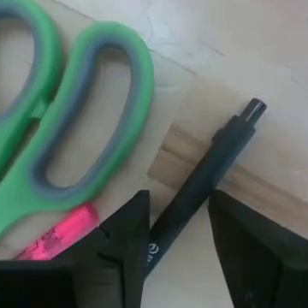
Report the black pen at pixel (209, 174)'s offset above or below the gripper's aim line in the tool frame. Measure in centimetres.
1.6 cm up

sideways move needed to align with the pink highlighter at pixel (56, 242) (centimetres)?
4.7 cm to the left

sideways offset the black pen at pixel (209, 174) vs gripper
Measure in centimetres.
0.8 cm to the right

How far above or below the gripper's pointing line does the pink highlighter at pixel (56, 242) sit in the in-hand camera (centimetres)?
1.0 cm down

